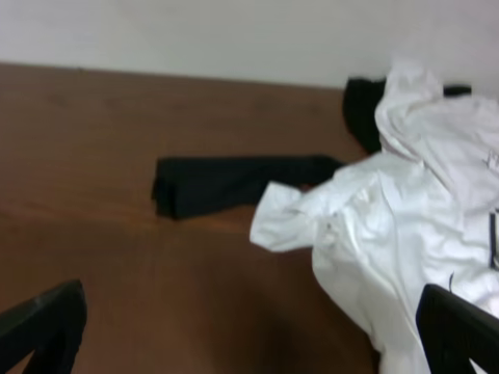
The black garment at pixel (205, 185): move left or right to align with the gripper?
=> right
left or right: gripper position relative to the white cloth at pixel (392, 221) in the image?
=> left
